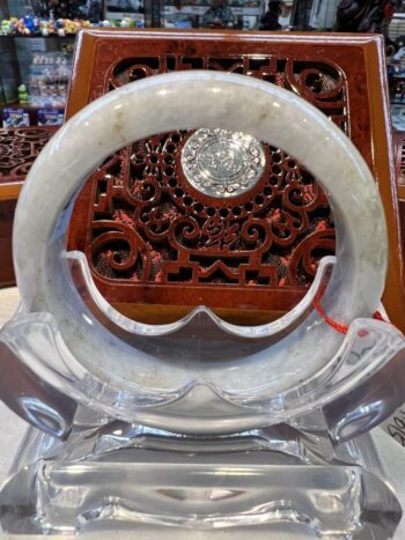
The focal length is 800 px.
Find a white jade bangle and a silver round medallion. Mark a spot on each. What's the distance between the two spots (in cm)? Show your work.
White jade bangle: at (198, 112), depth ≈ 15.8 cm
Silver round medallion: at (222, 162), depth ≈ 23.1 cm
Difference in the image plane ≈ 0.7 cm
Depth difference = 23.1 − 15.8 = 7.3 cm
Total distance = √(difference in the image plane² + depth difference²) = √(0.7² + 7.3²) = 7.3 cm
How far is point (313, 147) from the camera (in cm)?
16.0
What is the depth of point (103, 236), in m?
0.228
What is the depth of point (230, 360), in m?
0.196
